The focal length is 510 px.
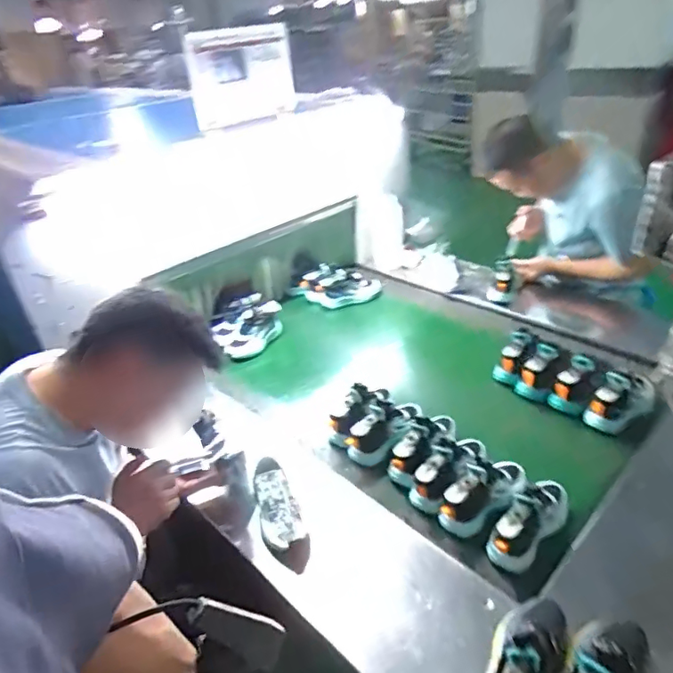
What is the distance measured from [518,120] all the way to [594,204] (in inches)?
12.51

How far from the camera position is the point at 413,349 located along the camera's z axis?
1556 mm

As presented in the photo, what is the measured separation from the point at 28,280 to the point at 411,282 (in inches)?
43.63

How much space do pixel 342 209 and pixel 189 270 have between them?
60.7cm

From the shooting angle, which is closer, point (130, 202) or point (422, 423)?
point (422, 423)

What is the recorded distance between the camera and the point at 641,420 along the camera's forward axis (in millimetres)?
1124

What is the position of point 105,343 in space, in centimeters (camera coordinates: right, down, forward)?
(-39.6, 1.1, 87.7)

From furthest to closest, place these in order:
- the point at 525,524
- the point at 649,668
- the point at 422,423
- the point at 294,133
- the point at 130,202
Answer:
the point at 294,133 → the point at 130,202 → the point at 422,423 → the point at 525,524 → the point at 649,668

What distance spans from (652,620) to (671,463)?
0.304 meters

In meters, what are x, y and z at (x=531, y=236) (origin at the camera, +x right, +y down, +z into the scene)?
(0.626, -0.321, 1.641)

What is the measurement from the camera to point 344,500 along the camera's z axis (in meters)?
1.047

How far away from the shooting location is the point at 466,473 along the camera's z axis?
944 mm

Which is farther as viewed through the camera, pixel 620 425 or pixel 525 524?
pixel 620 425

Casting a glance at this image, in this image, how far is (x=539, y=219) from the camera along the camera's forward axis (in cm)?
161.8

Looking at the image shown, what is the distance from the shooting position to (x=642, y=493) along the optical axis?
93.2cm

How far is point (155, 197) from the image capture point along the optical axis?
135.4 centimetres

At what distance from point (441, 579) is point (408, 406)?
406 millimetres

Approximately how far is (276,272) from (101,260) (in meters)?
0.602

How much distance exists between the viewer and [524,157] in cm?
144.7

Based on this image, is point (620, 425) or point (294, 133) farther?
point (294, 133)

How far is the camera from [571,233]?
1.533m

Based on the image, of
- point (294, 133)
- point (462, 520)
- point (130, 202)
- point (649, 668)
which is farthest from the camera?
point (294, 133)

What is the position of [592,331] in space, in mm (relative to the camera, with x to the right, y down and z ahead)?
(800, -15, 1601)
